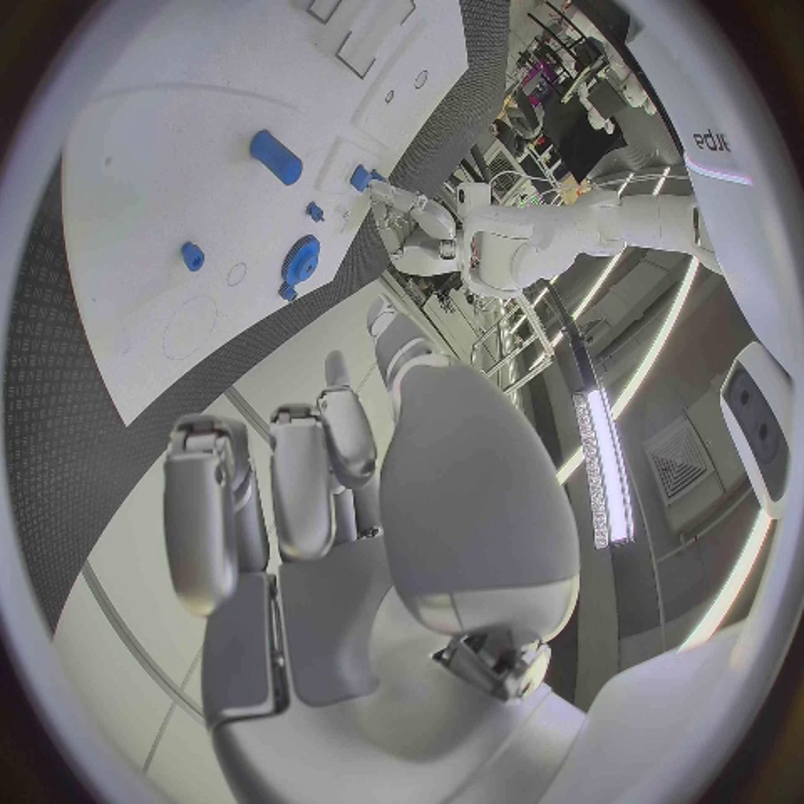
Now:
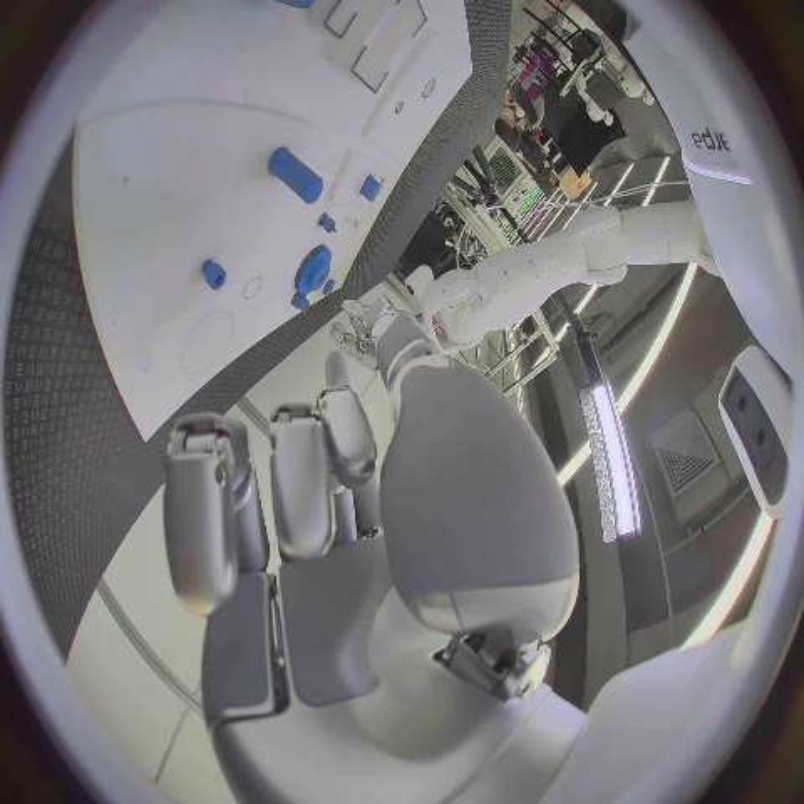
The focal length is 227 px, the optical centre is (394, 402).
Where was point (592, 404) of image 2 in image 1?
[586, 408]
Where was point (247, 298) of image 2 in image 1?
[231, 285]
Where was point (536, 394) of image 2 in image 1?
[531, 398]
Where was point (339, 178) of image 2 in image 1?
[327, 166]
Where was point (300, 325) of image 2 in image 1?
[289, 317]
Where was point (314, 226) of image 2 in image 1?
[300, 215]
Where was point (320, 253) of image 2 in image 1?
[308, 243]
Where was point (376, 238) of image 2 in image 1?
[368, 232]
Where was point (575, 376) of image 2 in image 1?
[569, 380]
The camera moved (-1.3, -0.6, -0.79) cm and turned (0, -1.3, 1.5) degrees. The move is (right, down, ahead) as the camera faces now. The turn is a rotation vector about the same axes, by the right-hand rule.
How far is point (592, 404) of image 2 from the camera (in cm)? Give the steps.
Match in image 1: (586, 408)
Lens distortion: too large to triangulate
Estimated depth ≈ 53.1 cm
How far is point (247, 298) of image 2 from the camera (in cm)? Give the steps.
Match in image 1: (231, 285)
Lens distortion: too large to triangulate
Estimated depth ≈ 20.0 cm
